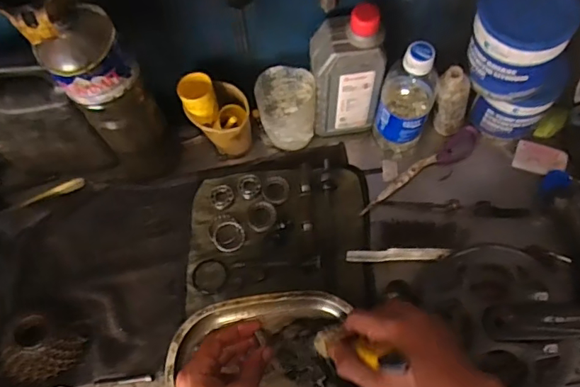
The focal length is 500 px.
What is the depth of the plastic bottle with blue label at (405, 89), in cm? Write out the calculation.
Edges: (426, 41), (390, 150)
Actual span ~ 13.9 cm
Span in the image = sqrt((426 - 390)**2 + (150 - 41)**2) = 115 px
Depth = focal length * actual span / span in the image = 500 * 13.9 / 115 = 60.4 cm
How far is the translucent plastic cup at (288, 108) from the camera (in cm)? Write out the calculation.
Edges: (285, 65), (285, 151)
Actual span ~ 10.8 cm
Span in the image = 151 - 65 = 86 px
Depth = focal length * actual span / span in the image = 500 * 10.8 / 86 = 62.8 cm
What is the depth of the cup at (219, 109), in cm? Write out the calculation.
Edges: (182, 76), (249, 149)
Actual span ~ 12.2 cm
Span in the image = sqrt((249 - 182)**2 + (149 - 76)**2) = 99 px
Depth = focal length * actual span / span in the image = 500 * 12.2 / 99 = 61.6 cm
